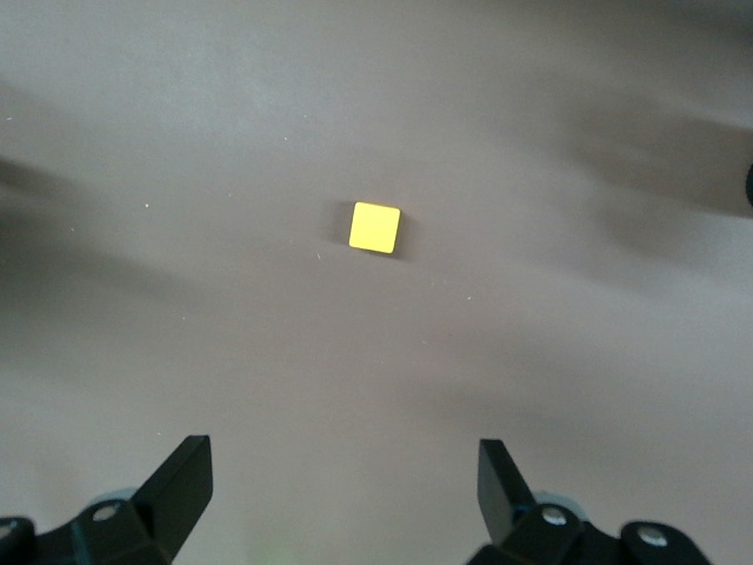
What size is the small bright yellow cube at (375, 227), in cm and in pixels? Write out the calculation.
True size ≈ 5.1 cm
Endpoints: (351, 223), (397, 231)
Apparent size = √((397 - 351)² + (231 - 223)²) = 47 px
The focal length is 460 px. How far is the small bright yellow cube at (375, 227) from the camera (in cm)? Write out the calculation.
Distance from the camera = focal length · true size / apparent size = 460 · 5.1 / 47 = 49.9 cm
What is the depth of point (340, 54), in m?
0.52
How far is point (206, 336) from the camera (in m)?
0.59
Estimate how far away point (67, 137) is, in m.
0.55
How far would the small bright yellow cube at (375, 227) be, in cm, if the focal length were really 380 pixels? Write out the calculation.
Distance from the camera = focal length · true size / apparent size = 380 · 5.1 / 47 = 41.2 cm
